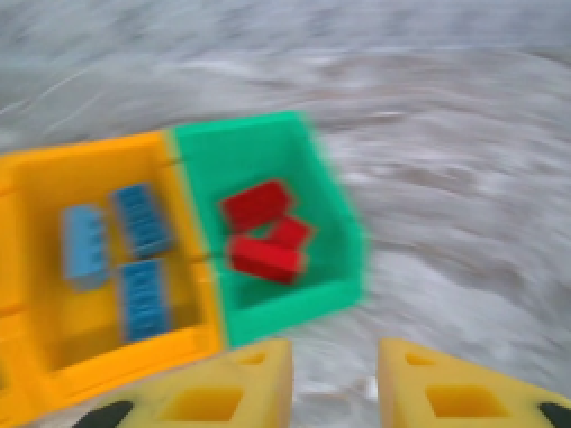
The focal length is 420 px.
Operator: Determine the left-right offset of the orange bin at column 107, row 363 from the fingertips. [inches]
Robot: left: 5.9
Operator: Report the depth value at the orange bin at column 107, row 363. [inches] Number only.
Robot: 11.1
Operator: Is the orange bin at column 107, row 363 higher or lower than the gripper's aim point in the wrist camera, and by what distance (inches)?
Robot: down: 5.8
